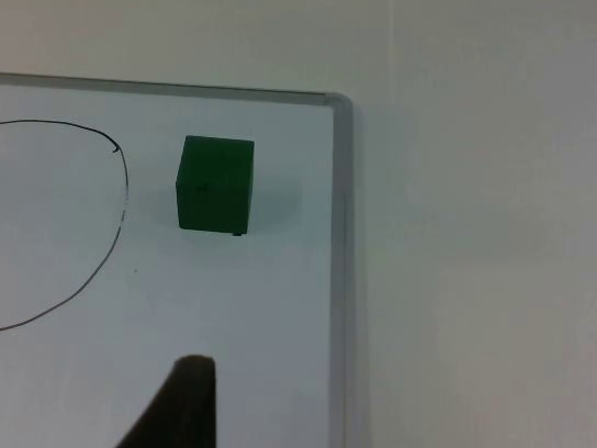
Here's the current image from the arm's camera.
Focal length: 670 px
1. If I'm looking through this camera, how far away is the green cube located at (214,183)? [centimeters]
45 centimeters
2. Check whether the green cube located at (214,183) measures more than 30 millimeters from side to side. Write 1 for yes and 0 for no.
1
